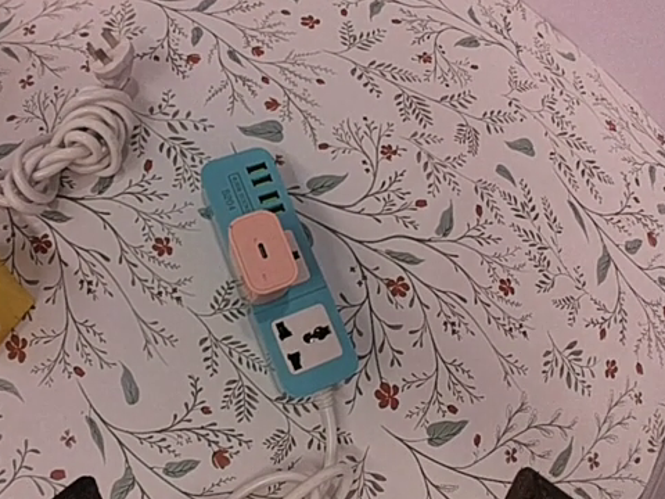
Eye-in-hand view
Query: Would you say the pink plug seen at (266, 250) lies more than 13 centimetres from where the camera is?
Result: yes
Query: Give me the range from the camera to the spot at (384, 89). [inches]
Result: ~15 inches
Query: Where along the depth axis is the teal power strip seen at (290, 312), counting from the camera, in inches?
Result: ~11 inches
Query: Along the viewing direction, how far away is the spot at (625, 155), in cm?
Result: ~43 centimetres
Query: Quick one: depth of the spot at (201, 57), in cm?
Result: ~35 centimetres
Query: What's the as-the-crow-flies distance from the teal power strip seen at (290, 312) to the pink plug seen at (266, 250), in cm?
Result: ~5 centimetres
